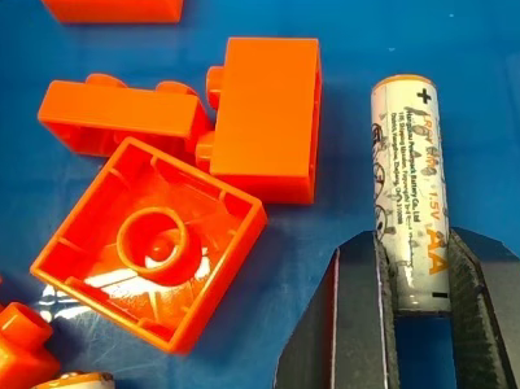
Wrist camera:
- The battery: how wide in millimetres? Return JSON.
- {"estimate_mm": 14}
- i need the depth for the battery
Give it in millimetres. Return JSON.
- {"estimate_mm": 99}
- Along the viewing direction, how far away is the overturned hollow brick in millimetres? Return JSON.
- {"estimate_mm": 105}
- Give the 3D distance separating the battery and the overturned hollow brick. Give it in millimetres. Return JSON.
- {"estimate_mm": 54}
